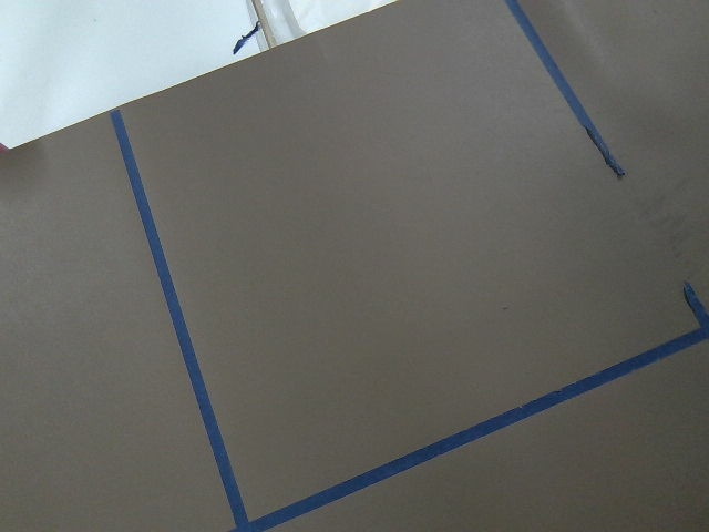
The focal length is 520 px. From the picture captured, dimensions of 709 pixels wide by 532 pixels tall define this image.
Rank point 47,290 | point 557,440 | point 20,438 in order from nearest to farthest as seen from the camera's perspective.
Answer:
point 557,440 < point 20,438 < point 47,290

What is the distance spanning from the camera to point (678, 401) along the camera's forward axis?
40.1 cm

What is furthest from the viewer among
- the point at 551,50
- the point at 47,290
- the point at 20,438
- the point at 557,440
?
the point at 551,50

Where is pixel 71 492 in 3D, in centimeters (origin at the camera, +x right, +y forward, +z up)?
(-22.7, 41.1, -17.9)

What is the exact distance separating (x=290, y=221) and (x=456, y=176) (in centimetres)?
15.4

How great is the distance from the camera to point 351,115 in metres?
0.486

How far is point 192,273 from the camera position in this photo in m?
0.454

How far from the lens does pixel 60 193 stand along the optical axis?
48.3 centimetres

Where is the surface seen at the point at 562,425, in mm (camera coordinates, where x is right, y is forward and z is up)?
(162, 402, -122)

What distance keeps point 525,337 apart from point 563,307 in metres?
0.041

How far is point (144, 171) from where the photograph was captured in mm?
484

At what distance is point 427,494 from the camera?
0.395 meters

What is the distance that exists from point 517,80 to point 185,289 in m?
0.361

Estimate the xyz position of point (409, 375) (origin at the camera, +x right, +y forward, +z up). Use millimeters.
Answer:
(44, 419, -86)

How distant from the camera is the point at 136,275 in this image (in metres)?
0.457

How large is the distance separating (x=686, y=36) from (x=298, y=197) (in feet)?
1.311

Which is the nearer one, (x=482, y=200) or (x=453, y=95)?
(x=482, y=200)

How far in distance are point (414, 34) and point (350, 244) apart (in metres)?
0.224

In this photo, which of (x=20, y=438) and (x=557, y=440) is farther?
(x=20, y=438)

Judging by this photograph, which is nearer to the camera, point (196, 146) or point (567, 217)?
point (567, 217)

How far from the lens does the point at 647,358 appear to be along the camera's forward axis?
1.349 ft

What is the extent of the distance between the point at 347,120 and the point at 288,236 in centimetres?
12.6

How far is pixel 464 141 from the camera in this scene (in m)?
0.472
